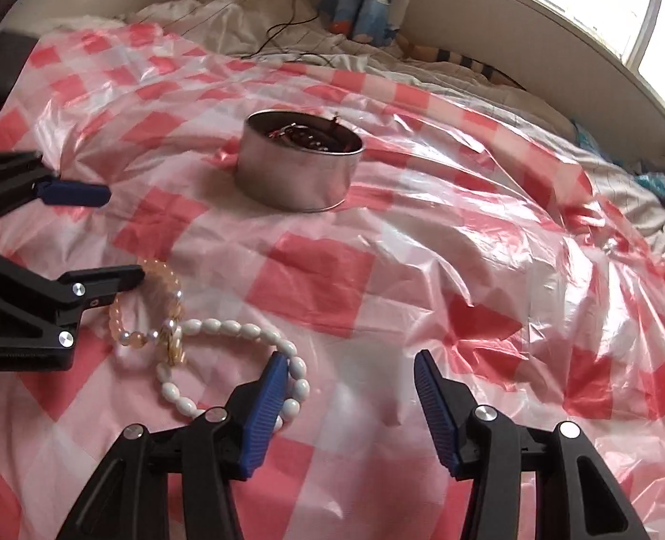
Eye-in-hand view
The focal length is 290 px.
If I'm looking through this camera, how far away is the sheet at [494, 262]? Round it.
That's 18 centimeters.

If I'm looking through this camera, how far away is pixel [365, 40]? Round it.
That's 65 centimeters.

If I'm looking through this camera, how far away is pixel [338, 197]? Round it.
That's 22 centimeters.

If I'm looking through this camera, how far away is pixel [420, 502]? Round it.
That's 8 centimeters.

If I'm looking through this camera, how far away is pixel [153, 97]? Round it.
That's 29 centimeters.

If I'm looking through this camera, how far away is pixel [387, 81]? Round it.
That's 41 centimeters.

